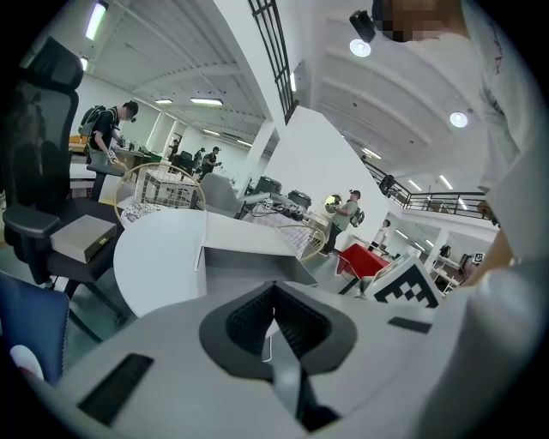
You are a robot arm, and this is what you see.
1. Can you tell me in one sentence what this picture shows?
A fisheye view from a gripper shows a bright, white-walled indoor workspace with tables, office chairs and several people, some wearing backpacks.
2. How far is it from the box @ 244,241 over to the spot at 331,174, in m? Format: JSON
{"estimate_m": 3.84}
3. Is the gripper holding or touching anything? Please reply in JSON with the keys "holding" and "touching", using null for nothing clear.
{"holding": null, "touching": null}
4. Find the depth of the box @ 244,241. Give it in m. Format: JSON
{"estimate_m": 0.29}
5. Need depth of the spot at 376,201 from the camera. Give it in m. Format: JSON
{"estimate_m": 3.31}
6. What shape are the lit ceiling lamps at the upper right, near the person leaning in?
Round
7. The spot at 277,156 and the spot at 376,201: distance, in m? Format: JSON
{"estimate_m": 3.30}
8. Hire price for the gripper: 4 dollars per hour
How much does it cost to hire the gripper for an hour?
4 dollars
